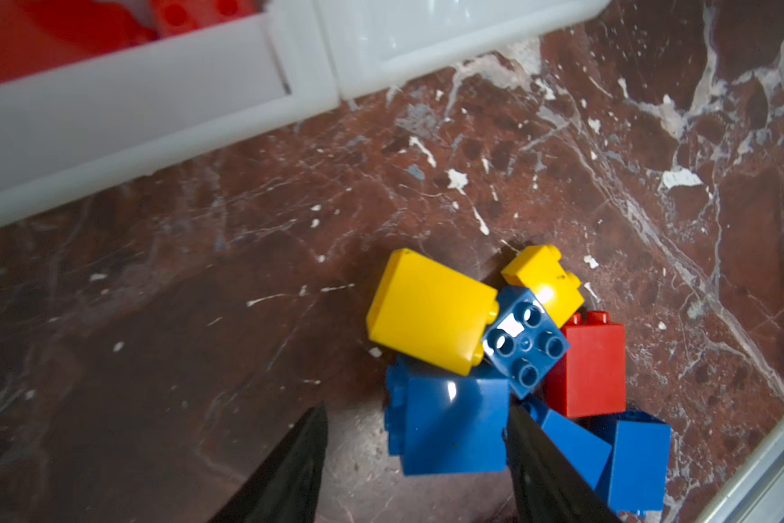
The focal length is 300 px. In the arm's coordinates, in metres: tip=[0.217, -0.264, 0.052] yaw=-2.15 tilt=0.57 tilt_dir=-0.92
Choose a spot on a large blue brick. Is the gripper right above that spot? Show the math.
Large blue brick: at (449, 421)
Spot straight below the gripper: (409, 407)
Error right in the picture ~ 0.015 m
Error up in the picture ~ -0.006 m
Picture right, in the arm's axes = (cos(yaw), sin(yaw)) = (cos(-2.15), sin(-2.15)) = (-0.547, -0.837)
Picture up, in the arm's axes = (-sin(yaw), cos(yaw)) = (0.837, -0.547)
Move = error right * picture right + error up * picture up = 0.015 * (-0.547, -0.837) + (-0.006) * (0.837, -0.547) = (-0.013, -0.009) m
Target = tip + move = (0.217, -0.264) + (-0.013, -0.009) = (0.204, -0.273) m
Distance to move = sqrt((-0.013)**2 + (-0.009)**2) = 0.016 m
Lined up (within 0.02 m)? 0.016 < 0.02, so yes
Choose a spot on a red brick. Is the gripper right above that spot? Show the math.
Red brick: at (589, 371)
Spot straight below the gripper: (409, 407)
Error right in the picture ~ 0.088 m
Error up in the picture ~ 0.001 m
Picture right, in the arm's axes = (cos(yaw), sin(yaw)) = (cos(-2.15), sin(-2.15)) = (-0.547, -0.837)
Picture up, in the arm's axes = (-sin(yaw), cos(yaw)) = (0.837, -0.547)
Move = error right * picture right + error up * picture up = 0.088 * (-0.547, -0.837) + 0.001 * (0.837, -0.547) = (-0.047, -0.074) m
Target = tip + move = (0.217, -0.264) + (-0.047, -0.074) = (0.170, -0.338) m
Distance to move = sqrt((-0.047)**2 + (-0.074)**2) = 0.088 m
Lined up (within 0.02 m)? 0.088 >= 0.02, so no
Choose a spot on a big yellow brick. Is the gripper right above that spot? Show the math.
Big yellow brick: at (430, 315)
Spot straight below the gripper: (409, 407)
Error right in the picture ~ 0.008 m
Error up in the picture ~ 0.030 m
Picture right, in the arm's axes = (cos(yaw), sin(yaw)) = (cos(-2.15), sin(-2.15)) = (-0.547, -0.837)
Picture up, in the arm's axes = (-sin(yaw), cos(yaw)) = (0.837, -0.547)
Move = error right * picture right + error up * picture up = 0.008 * (-0.547, -0.837) + 0.030 * (0.837, -0.547) = (0.021, -0.023) m
Target = tip + move = (0.217, -0.264) + (0.021, -0.023) = (0.238, -0.287) m
Distance to move = sqrt(0.021**2 + (-0.023)**2) = 0.031 m
Lined up (within 0.02 m)? 0.031 >= 0.02, so no
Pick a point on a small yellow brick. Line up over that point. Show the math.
Small yellow brick: at (544, 278)
Spot straight below the gripper: (409, 407)
Error right in the picture ~ 0.064 m
Error up in the picture ~ 0.042 m
Picture right, in the arm's axes = (cos(yaw), sin(yaw)) = (cos(-2.15), sin(-2.15)) = (-0.547, -0.837)
Picture up, in the arm's axes = (-sin(yaw), cos(yaw)) = (0.837, -0.547)
Move = error right * picture right + error up * picture up = 0.064 * (-0.547, -0.837) + 0.042 * (0.837, -0.547) = (0.000, -0.077) m
Target = tip + move = (0.217, -0.264) + (0.000, -0.077) = (0.217, -0.341) m
Distance to move = sqrt(0.000**2 + (-0.077)**2) = 0.077 m
Lined up before the move (within 0.02 m)? 0.077 >= 0.02, so no
